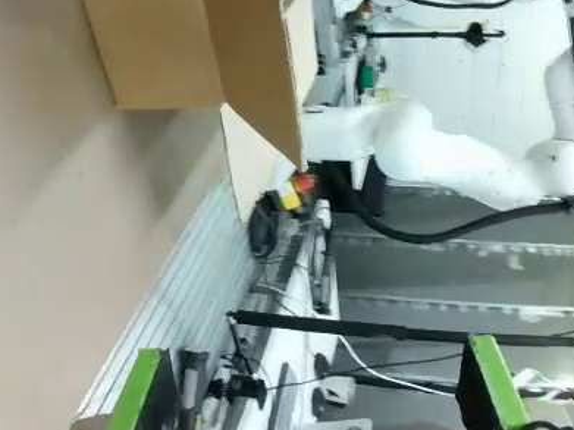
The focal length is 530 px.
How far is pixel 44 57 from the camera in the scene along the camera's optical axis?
0.339m

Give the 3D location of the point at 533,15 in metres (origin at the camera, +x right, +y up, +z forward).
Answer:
(1.540, 1.224, 2.912)

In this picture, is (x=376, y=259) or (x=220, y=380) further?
(x=376, y=259)

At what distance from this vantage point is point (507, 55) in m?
3.135

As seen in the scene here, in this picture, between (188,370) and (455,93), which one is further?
(455,93)

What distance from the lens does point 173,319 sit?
0.856 metres

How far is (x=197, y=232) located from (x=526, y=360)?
2.743 meters

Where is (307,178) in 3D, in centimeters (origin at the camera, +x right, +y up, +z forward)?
(4.8, 8.6, 124.8)

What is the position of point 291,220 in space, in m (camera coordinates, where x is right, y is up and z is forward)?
(0.011, -0.015, 1.378)

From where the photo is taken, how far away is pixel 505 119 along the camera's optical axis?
11.247ft

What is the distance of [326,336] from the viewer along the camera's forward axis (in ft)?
5.029

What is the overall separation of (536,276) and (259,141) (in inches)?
130.92

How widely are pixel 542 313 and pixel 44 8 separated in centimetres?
341.5

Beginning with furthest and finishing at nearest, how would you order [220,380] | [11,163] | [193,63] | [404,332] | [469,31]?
[469,31] > [220,380] > [404,332] > [193,63] > [11,163]

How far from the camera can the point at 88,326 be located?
415 millimetres

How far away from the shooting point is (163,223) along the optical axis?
20.94 inches

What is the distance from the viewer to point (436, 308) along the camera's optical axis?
3.231 meters

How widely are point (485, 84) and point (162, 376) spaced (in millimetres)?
3570

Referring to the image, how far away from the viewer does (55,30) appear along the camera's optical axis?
0.345m

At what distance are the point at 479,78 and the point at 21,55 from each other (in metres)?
3.415

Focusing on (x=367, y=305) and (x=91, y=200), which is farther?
(x=367, y=305)

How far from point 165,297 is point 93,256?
41.4 cm

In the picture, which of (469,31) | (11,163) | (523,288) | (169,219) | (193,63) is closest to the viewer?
(11,163)
